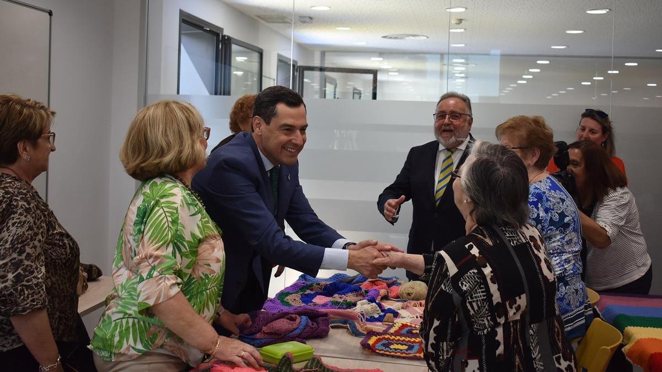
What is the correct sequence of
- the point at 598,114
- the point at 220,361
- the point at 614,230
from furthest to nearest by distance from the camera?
1. the point at 598,114
2. the point at 614,230
3. the point at 220,361

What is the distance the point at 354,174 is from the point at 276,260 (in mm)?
2762

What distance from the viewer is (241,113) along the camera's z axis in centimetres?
387

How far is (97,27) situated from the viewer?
16.5 feet

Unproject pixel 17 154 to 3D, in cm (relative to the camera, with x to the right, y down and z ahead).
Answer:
(-104, -10, 214)

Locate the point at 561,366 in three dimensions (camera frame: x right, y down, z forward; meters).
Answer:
(0.64, 0.50, 1.81)

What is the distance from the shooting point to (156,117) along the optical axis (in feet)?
5.98

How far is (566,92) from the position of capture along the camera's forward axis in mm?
4660

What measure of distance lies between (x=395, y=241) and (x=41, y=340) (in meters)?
3.27

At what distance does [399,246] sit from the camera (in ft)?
16.2

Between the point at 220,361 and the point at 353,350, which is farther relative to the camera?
the point at 353,350

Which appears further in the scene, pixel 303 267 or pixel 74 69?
pixel 74 69

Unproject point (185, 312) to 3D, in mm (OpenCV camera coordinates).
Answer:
(-384, 334, 1711)

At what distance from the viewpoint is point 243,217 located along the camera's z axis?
2.27 meters

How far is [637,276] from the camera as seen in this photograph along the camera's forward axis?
3.61m

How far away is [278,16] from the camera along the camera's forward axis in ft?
16.7

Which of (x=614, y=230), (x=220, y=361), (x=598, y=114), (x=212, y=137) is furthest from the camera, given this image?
(x=212, y=137)

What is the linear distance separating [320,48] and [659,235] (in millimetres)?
2828

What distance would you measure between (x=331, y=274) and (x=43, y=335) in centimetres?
320

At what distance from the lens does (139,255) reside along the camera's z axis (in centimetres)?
170

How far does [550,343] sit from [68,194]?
3.97 metres

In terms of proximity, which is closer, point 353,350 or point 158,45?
point 353,350

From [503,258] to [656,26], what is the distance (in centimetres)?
364
